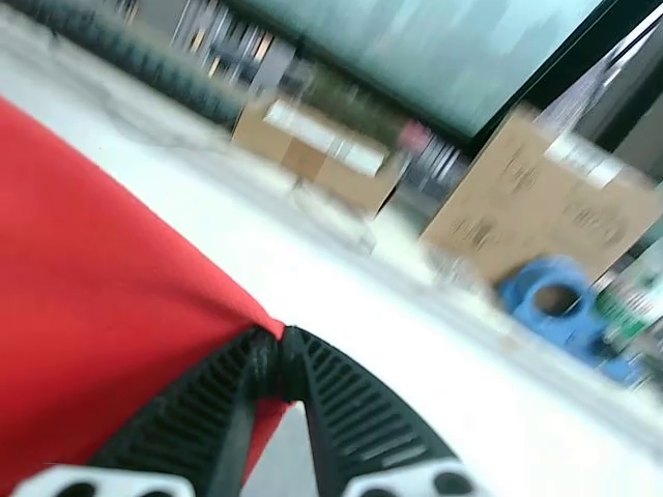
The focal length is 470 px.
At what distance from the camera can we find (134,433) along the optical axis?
8.6 centimetres

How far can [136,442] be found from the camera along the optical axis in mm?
84

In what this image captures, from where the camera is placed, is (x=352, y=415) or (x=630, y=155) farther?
(x=630, y=155)

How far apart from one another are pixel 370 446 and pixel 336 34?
2.948 ft

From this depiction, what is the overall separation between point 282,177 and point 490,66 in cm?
50.1

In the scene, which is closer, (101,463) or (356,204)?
(101,463)

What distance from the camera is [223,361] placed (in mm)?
111

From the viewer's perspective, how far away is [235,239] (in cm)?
54.0

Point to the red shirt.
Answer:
(93, 299)

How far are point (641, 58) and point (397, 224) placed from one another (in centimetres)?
34.6

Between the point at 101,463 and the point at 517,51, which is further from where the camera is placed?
the point at 517,51

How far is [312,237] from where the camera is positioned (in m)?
0.543

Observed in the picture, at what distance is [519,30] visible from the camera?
791mm

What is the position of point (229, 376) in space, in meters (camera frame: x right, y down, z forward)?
(-0.021, 0.030, 0.105)

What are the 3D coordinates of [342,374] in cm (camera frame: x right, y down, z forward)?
(0.4, 3.0, 10.8)

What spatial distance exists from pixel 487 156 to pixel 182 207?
0.353 m

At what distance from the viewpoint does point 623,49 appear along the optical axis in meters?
0.631

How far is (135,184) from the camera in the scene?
0.520 metres
